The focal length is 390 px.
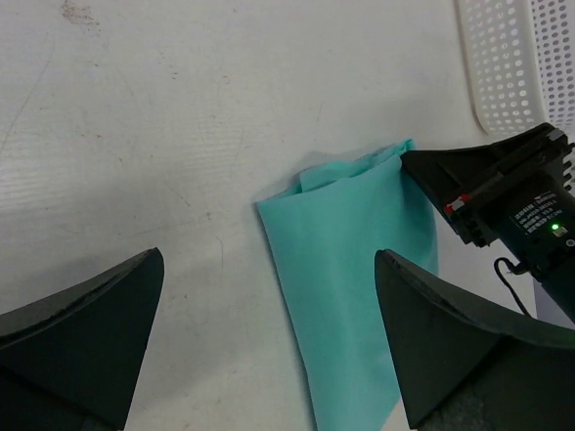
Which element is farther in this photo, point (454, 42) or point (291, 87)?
point (454, 42)

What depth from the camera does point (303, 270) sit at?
0.28 meters

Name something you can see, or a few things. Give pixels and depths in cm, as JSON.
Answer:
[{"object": "basket", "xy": [519, 47], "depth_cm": 43.5}, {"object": "sea-green t-shirt", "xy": [353, 267], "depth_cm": 30.3}]

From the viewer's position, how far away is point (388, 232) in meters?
0.35

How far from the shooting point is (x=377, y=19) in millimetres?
382

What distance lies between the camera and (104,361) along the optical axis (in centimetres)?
10.0

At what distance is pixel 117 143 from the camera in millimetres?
216

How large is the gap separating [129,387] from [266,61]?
0.24 meters

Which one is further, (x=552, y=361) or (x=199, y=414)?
(x=199, y=414)

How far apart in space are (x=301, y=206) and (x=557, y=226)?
17.2 centimetres

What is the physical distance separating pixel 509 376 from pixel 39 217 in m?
0.21

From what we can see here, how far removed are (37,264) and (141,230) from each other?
5.5 centimetres

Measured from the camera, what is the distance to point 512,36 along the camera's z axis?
0.44 metres

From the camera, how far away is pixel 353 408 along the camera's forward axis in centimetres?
29.8

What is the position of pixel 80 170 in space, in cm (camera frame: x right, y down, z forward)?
(-11.1, -2.4, 20.3)

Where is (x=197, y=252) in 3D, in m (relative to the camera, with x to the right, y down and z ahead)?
(-0.058, 0.024, 0.246)

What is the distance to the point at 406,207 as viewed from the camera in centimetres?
36.6

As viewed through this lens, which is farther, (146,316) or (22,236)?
(22,236)
